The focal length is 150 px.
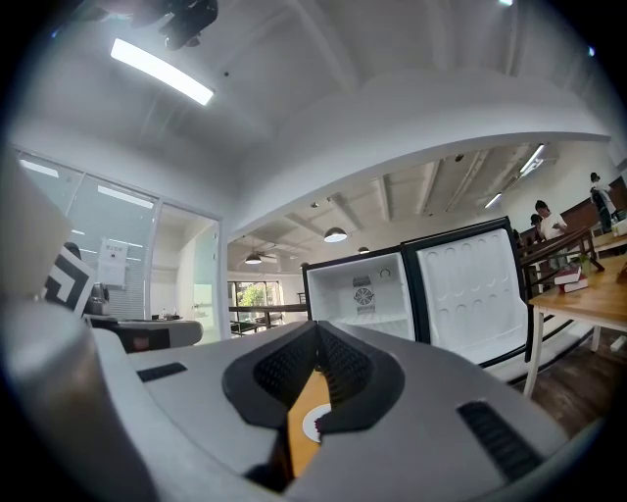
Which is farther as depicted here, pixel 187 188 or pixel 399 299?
pixel 187 188

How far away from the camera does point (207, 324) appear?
1.80 metres

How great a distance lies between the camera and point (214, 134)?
174.0 centimetres

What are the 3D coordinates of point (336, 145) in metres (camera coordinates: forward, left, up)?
(1.464, -0.215, 1.175)

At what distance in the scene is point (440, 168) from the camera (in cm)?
274.4

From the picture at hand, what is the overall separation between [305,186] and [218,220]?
1.48 meters

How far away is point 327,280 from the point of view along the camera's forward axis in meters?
0.75

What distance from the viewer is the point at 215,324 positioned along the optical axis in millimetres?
1700

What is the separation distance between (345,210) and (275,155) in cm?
292.6

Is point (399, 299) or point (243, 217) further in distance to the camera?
point (243, 217)

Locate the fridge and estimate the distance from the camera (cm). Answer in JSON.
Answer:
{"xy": [360, 291], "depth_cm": 69.1}

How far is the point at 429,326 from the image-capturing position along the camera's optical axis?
0.35m

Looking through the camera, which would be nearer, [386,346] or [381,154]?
[386,346]

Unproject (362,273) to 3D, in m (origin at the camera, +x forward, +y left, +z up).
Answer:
(0.699, -0.221, -0.110)

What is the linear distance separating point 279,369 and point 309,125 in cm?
246.5

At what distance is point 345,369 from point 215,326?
7.760 ft

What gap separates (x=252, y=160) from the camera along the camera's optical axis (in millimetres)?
2265

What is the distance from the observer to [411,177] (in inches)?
130.09
